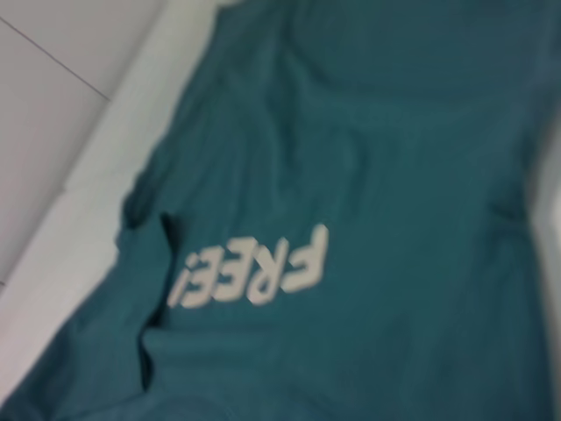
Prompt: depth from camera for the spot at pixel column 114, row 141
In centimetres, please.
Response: Close to 85.5 centimetres.

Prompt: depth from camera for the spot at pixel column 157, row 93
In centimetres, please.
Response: Close to 83.8 centimetres.

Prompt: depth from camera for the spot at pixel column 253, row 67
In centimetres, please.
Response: Close to 61.0 centimetres.

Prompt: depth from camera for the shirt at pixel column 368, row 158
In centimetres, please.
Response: Close to 37.5 centimetres.

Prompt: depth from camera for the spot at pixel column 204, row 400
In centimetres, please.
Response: Close to 36.1 centimetres.

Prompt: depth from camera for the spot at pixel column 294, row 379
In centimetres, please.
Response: Close to 31.6 centimetres.

